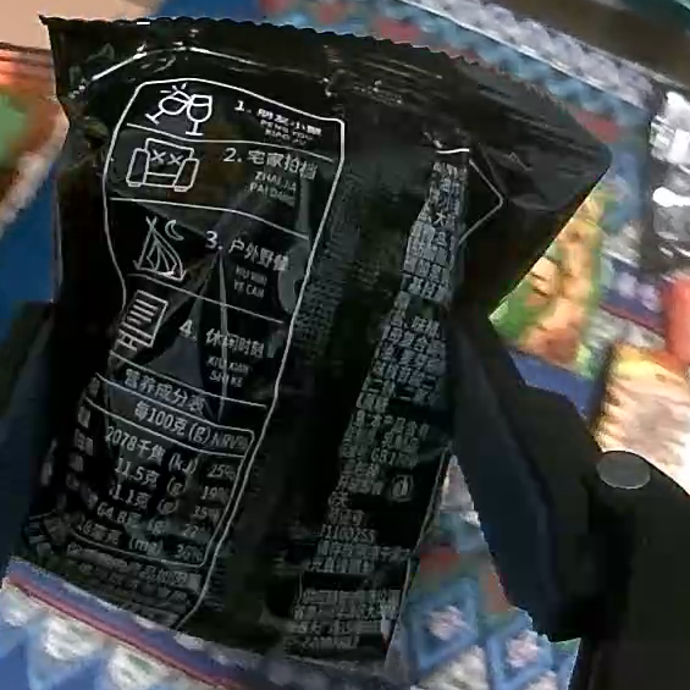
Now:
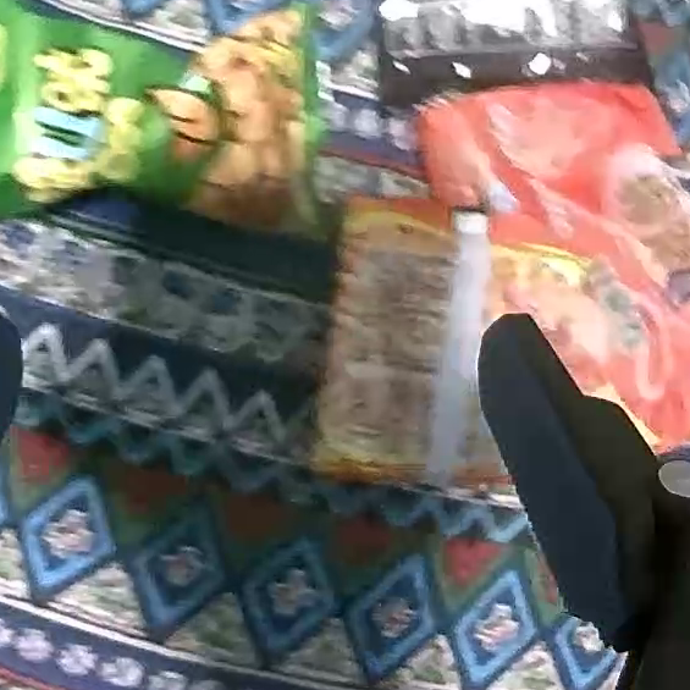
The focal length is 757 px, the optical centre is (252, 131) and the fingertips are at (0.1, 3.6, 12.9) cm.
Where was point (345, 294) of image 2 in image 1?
[610, 421]
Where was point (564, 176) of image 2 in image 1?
out of view
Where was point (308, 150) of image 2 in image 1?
[591, 304]
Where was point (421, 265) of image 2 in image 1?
[673, 406]
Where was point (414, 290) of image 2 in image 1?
[666, 423]
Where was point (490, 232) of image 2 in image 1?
out of view
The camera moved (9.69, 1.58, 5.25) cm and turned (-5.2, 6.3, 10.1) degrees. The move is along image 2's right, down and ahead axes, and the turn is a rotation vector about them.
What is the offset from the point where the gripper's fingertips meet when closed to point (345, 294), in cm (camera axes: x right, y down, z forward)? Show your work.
Match in image 1: (610, 421)
Lens distortion: too large to triangulate
Depth by eye ≈ 22.3 cm
Right of the camera = (x − centre x) × depth / focal length = (345 − 252) × 22.3 / 757 = 2.7 cm
Down from the camera = (y − centre y) × depth / focal length = (294 − 131) × 22.3 / 757 = 4.8 cm
Offset = (right, down, depth) − fingertips = (2.7, 4.8, 22.3) − (0.1, 3.6, 12.9) = (2.6, 1.2, 9.4) cm
Is that point where the fingertips would close? no
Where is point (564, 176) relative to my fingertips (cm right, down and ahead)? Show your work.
Match in image 1: out of view, so can't triangulate
Depth by eye ≈ 23.6 cm
Right of the camera ≈ 10.4 cm
Down from the camera ≈ 1.5 cm
Offset = (right, down, depth) − fingertips = (10.4, 1.5, 23.6) − (0.1, 3.6, 12.9) = (10.3, -2.1, 10.7) cm
Is that point where the fingertips would close? no
